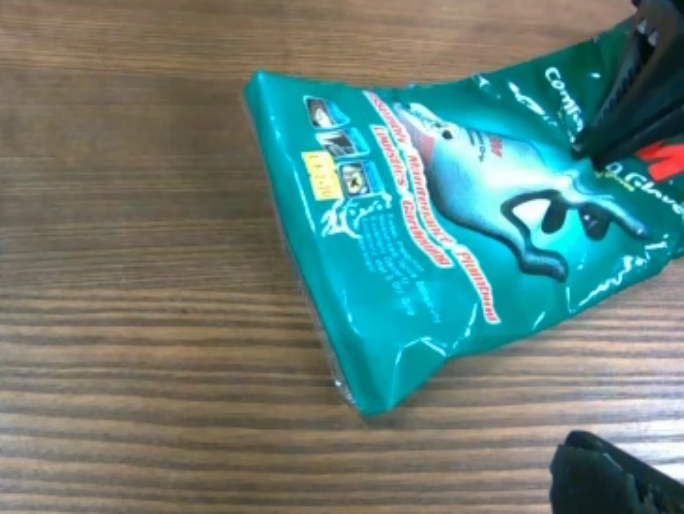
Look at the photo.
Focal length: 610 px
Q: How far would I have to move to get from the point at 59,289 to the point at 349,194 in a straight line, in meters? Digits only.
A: 0.123
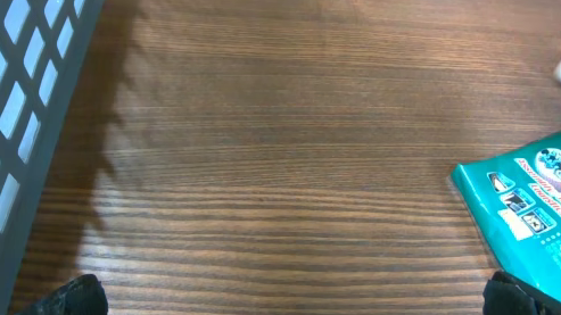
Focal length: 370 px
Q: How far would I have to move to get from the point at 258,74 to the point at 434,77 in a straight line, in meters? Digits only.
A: 0.152
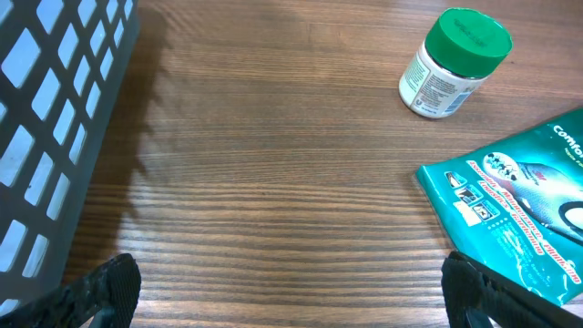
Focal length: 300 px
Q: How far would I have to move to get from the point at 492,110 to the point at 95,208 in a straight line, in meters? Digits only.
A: 0.396
